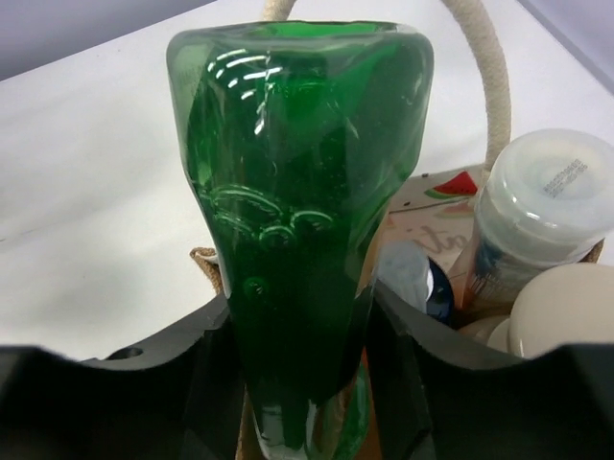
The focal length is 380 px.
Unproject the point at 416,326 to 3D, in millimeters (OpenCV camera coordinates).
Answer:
(26, 22, 91)

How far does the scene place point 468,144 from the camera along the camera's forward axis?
0.369m

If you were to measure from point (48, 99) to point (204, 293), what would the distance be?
15.19 inches

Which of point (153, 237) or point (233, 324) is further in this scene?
point (153, 237)

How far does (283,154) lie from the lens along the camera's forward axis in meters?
0.070

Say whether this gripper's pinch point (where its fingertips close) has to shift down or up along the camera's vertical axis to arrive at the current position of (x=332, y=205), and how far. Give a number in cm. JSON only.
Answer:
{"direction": "up", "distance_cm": 2.5}

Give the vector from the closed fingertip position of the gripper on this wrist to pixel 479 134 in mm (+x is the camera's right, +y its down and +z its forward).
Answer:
(170, -119, 223)

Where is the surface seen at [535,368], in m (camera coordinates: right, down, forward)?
(0.023, 0.014, 0.039)

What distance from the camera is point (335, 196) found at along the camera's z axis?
0.243ft

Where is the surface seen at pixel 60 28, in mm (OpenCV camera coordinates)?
(-363, -299, 539)

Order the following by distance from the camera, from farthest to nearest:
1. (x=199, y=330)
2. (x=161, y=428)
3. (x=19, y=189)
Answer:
(x=19, y=189)
(x=199, y=330)
(x=161, y=428)

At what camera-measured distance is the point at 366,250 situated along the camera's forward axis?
0.086 meters

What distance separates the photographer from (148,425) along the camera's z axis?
0.058 meters

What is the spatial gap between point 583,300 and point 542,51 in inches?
16.27

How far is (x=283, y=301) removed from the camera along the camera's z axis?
0.280 feet

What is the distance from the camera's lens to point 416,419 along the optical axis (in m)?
0.070

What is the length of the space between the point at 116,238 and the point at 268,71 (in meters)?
0.379

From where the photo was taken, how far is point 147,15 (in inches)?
21.97

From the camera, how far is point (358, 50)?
6.9 centimetres

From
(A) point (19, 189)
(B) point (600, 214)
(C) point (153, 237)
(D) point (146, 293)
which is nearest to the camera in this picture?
(B) point (600, 214)

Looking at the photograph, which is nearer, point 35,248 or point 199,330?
point 199,330

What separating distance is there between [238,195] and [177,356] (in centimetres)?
3.3

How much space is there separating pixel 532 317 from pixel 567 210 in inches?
2.02

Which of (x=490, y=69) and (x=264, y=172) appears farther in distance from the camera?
(x=490, y=69)

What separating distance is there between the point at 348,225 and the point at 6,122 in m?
0.610

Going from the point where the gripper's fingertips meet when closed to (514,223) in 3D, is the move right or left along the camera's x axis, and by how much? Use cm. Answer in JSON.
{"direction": "right", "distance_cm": 7.7}

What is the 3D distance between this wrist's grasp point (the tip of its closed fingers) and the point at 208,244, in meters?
0.240
